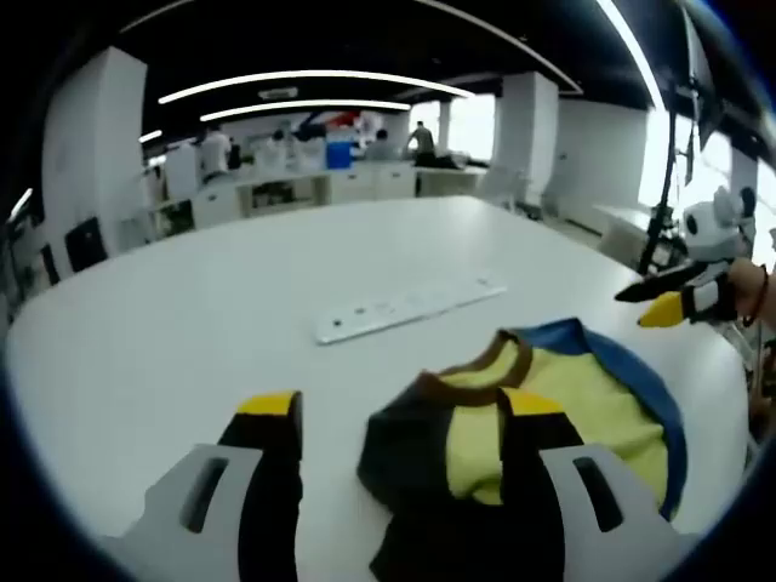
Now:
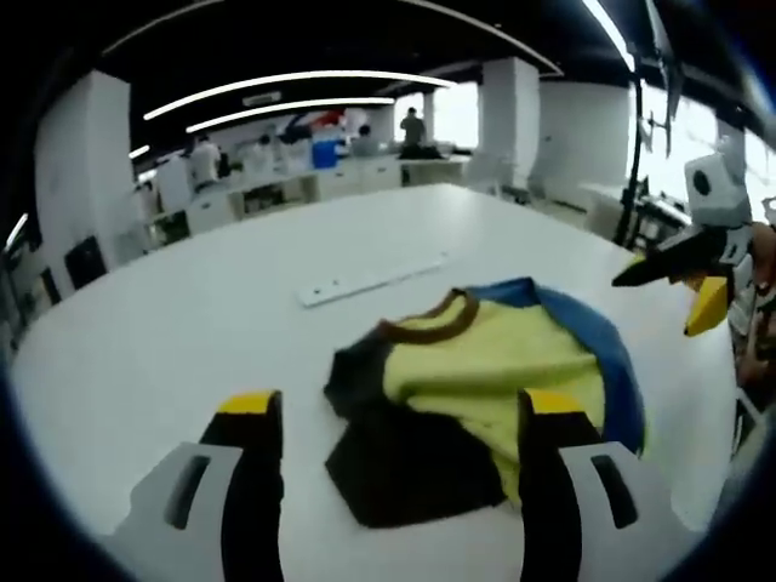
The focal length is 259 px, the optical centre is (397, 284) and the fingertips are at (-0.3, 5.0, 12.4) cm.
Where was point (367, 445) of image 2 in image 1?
[421, 543]
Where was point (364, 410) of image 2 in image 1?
[412, 501]
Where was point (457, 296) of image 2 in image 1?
[506, 341]
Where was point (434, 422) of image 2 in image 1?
[501, 512]
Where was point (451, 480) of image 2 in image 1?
[513, 567]
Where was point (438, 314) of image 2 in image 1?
[487, 366]
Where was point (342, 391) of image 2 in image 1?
[381, 472]
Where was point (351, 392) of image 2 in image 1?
[392, 473]
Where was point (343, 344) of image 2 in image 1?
[379, 407]
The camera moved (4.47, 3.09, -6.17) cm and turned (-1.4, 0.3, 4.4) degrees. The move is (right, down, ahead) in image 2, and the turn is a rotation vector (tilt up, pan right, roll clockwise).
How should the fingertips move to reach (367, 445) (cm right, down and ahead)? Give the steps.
Same point in image 1: (421, 543)
Lens distortion: too large to triangulate
Depth by eye ≈ 15.2 cm
Right of the camera ≈ -2.0 cm
Down from the camera ≈ 11.1 cm
From the fingertips = (right, down, depth) - fingertips = (-2.0, 11.1, 15.2) - (-0.3, 5.0, 12.4) = (-1.7, 6.1, 2.8) cm
Between the fingers? no
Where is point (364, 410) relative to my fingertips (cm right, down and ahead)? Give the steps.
Same point in image 1: (412, 501)
Lens distortion: too large to triangulate
Depth by eye ≈ 17.0 cm
Right of the camera ≈ -2.4 cm
Down from the camera ≈ 9.1 cm
From the fingertips = (right, down, depth) - fingertips = (-2.4, 9.1, 17.0) - (-0.3, 5.0, 12.4) = (-2.1, 4.1, 4.6) cm
Between the fingers? no
